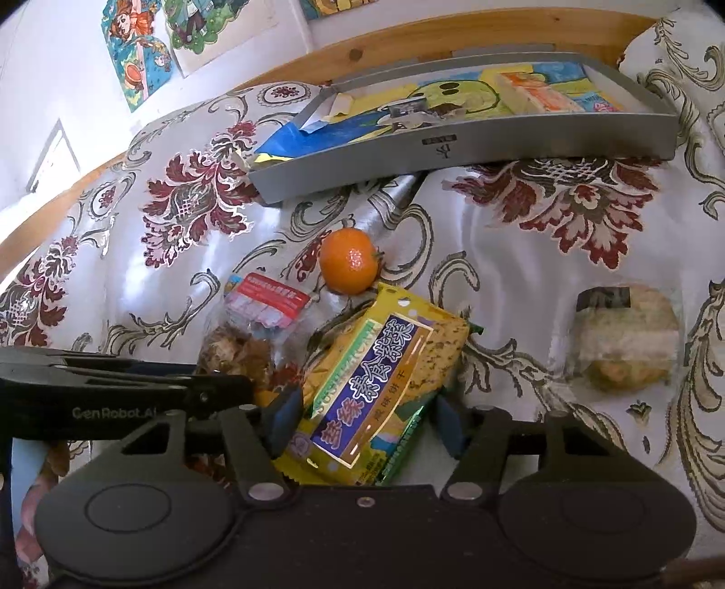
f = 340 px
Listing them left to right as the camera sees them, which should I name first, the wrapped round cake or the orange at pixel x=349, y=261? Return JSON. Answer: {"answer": "the orange"}
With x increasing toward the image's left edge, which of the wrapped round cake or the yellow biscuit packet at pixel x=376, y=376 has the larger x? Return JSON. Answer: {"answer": "the yellow biscuit packet"}
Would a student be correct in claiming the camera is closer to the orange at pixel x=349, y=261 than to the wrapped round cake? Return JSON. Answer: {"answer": "no"}
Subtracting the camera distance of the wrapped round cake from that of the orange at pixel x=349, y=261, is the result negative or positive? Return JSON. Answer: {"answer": "positive"}
